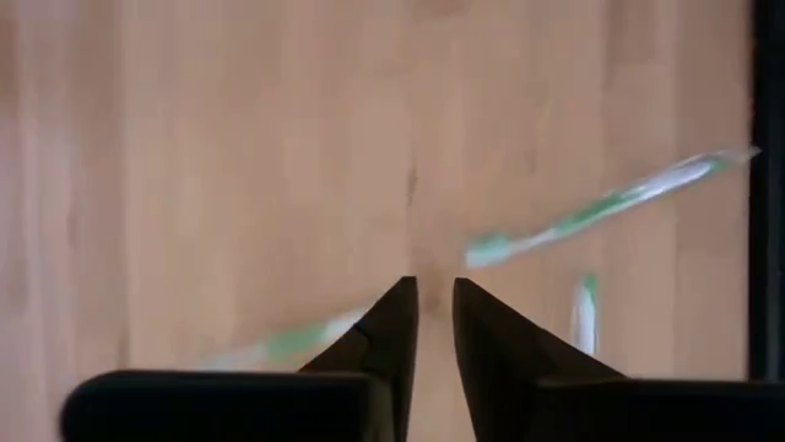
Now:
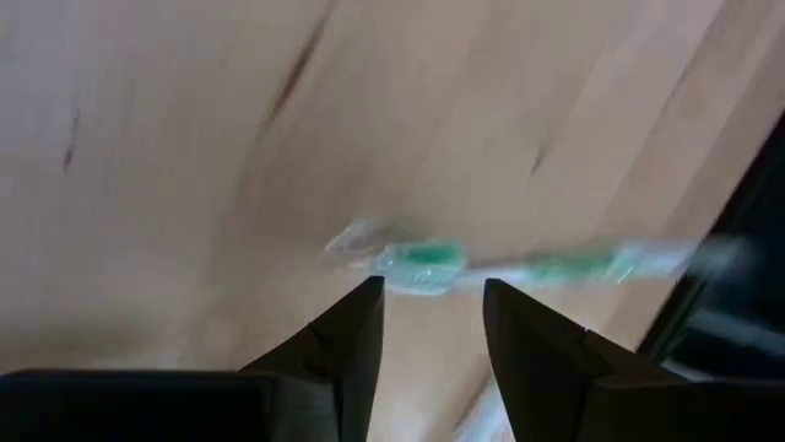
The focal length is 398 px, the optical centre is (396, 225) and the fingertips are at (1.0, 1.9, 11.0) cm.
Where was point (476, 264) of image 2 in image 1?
[523, 236]
